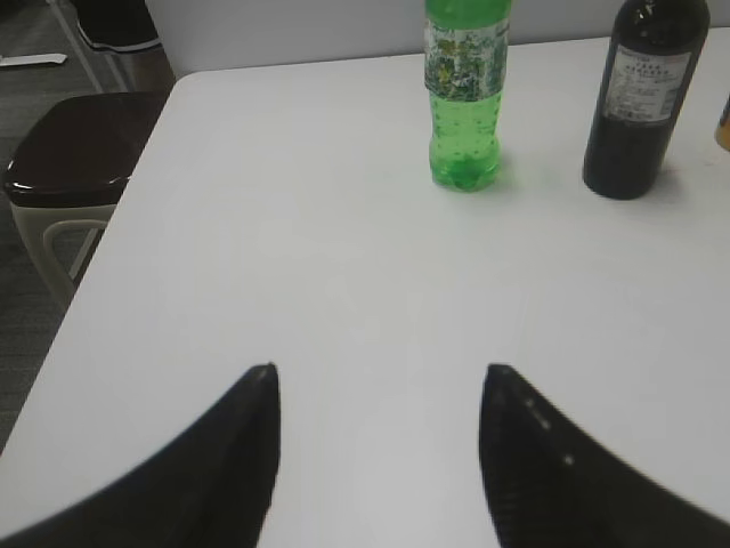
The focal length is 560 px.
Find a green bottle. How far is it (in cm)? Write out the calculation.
Position in the image: (465, 97)
Edge pixels: (429, 95), (501, 95)
Apparent size = 501 - 429 = 72 px
Actual size ~ 5.0 cm
Depth = focal length * actual size / apparent size = 560 * 5.0 / 72 = 38.9 cm
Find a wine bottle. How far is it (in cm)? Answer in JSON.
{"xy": [642, 97], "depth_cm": 36.7}
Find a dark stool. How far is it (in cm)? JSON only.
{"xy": [67, 148], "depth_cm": 77.0}
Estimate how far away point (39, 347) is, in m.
1.15
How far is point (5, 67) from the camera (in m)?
1.75
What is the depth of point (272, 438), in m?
0.11
